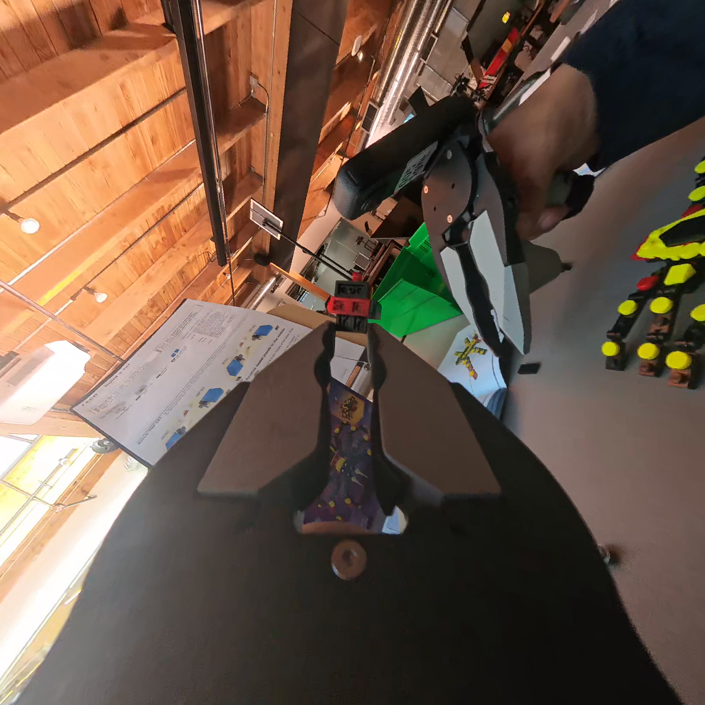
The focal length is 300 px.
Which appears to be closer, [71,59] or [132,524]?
[132,524]

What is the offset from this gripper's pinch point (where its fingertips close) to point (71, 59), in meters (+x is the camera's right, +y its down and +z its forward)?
(-2.010, -2.077, 1.961)

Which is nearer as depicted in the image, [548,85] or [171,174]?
[548,85]

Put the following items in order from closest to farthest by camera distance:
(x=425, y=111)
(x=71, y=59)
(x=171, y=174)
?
(x=425, y=111) < (x=71, y=59) < (x=171, y=174)

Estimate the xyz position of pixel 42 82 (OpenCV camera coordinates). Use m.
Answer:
(-2.101, -1.826, 2.002)

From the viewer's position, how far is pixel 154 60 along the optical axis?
2395 mm

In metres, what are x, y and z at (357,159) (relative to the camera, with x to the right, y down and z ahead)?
(0.003, -0.129, 0.198)

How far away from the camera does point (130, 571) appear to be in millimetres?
52

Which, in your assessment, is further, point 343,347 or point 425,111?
point 343,347

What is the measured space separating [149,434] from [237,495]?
456 millimetres

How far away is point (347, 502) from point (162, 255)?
5.228m

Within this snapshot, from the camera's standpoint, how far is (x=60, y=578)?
4.415 meters

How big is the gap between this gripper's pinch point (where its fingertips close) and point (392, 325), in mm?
471

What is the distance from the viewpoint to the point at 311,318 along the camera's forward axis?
1.700 feet

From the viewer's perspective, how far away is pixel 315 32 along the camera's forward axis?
10.787 ft

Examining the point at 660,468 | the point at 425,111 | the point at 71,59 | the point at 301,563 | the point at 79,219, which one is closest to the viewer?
the point at 301,563

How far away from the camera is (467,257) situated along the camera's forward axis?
0.240 metres

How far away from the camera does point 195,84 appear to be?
2.705 m

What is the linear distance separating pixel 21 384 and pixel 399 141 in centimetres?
337.3

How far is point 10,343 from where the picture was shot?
2.969 metres

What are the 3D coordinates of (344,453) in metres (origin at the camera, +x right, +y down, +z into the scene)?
(-0.008, 0.111, 0.324)

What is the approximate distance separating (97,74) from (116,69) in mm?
143

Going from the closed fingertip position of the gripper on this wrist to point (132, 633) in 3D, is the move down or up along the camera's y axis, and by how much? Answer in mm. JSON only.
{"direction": "down", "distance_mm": 55}

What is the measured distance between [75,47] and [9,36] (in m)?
0.421

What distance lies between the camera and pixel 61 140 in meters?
2.397

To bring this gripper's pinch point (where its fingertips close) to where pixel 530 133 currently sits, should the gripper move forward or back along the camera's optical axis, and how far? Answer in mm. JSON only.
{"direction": "forward", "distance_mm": 50}

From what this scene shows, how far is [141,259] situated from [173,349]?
177.99 inches
